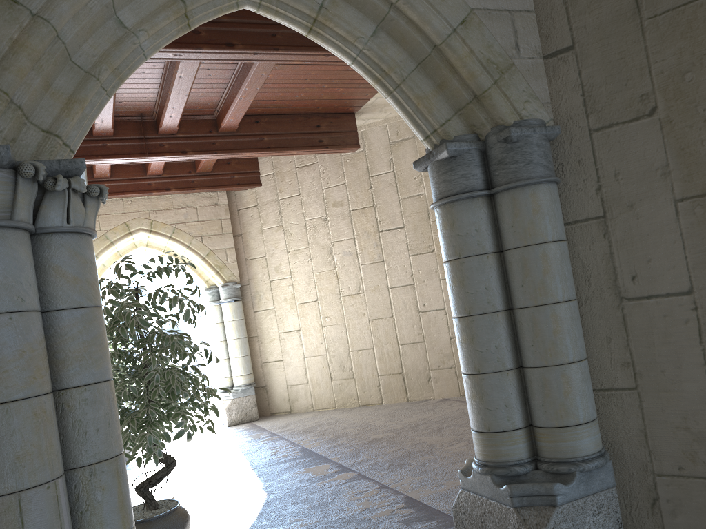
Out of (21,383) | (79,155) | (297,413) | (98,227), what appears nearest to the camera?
(21,383)

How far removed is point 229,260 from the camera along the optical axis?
772 centimetres

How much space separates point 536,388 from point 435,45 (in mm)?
1360

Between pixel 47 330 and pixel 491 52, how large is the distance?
1.83m

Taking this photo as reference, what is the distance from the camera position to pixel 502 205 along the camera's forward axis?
2.37 m

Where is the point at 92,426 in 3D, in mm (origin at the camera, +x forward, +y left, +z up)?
(1808, 773, -396)

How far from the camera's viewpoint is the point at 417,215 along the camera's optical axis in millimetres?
7096

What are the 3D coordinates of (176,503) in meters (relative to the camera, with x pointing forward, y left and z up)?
(3.14, 0.91, -1.08)

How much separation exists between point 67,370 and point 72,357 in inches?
1.6

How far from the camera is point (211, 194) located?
771 centimetres

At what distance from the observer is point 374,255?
7301 millimetres

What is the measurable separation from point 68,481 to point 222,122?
4740mm

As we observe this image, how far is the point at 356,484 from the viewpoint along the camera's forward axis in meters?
4.10

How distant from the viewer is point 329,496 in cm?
391

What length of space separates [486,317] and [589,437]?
1.92 ft

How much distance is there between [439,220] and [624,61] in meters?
0.90

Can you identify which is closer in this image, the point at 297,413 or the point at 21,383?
the point at 21,383

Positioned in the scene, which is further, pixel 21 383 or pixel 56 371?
pixel 56 371

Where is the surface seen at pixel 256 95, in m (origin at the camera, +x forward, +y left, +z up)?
(5.34, 0.85, 1.73)

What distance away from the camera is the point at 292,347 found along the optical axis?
7744 millimetres

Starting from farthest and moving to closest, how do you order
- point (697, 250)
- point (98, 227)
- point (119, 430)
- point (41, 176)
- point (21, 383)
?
1. point (98, 227)
2. point (697, 250)
3. point (119, 430)
4. point (41, 176)
5. point (21, 383)

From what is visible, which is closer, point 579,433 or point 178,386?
point 579,433

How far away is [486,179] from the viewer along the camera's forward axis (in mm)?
2427
